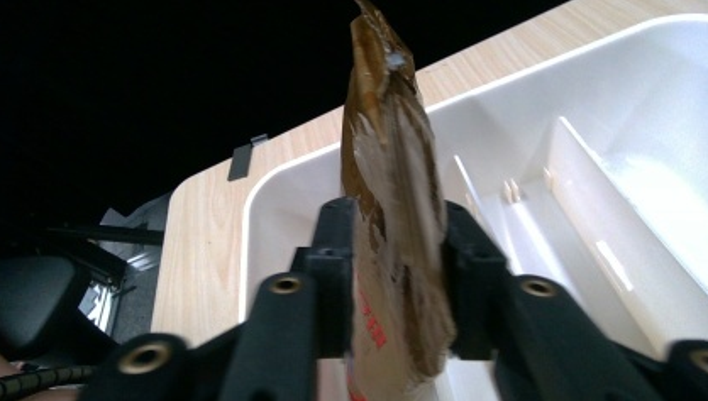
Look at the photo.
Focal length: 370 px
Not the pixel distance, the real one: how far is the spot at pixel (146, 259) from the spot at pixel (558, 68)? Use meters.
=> Approx. 1.455 m.
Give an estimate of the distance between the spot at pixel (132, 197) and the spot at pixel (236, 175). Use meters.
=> Approx. 1.071 m.
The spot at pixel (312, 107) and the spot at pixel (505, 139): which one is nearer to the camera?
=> The spot at pixel (505, 139).
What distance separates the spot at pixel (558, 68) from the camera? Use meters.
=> Approx. 0.178 m.
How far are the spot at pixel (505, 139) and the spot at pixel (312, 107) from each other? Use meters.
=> Approx. 0.945 m.
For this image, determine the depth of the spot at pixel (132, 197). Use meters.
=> Approx. 1.234 m.
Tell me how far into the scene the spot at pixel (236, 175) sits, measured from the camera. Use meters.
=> Approx. 0.367 m.
